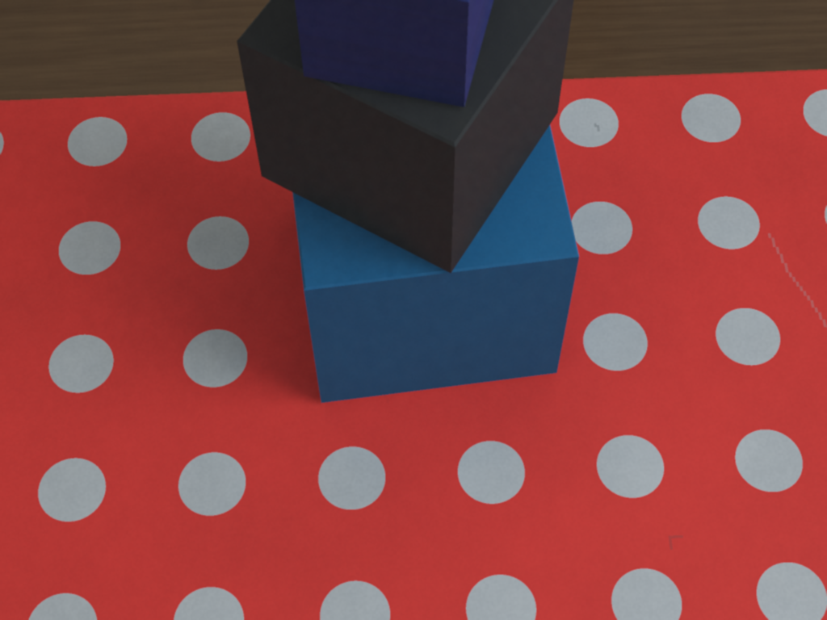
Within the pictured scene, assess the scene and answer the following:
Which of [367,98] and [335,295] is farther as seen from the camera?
[335,295]

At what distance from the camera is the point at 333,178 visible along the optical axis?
0.278 meters

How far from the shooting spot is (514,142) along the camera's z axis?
280 mm

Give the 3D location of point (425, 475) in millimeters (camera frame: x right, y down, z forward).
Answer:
(3, 37, 323)

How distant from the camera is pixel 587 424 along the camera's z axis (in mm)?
329

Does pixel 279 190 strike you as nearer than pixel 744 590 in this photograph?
No

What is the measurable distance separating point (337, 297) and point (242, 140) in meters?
0.093

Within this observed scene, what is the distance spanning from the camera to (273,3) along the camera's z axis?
0.850 feet

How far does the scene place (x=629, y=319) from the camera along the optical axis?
0.342 metres

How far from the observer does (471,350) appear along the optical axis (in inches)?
12.51

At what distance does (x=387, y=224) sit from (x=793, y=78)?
146 millimetres

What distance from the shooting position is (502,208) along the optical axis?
291mm

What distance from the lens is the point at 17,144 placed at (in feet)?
1.201

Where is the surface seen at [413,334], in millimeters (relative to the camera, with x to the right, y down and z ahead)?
(0, 5, 307)

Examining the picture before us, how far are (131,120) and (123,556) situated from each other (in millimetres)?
117

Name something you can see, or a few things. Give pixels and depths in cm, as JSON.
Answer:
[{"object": "block", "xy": [406, 142], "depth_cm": 25.2}]

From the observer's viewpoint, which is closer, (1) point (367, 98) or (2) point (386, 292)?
(1) point (367, 98)

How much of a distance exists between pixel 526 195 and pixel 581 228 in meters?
0.064
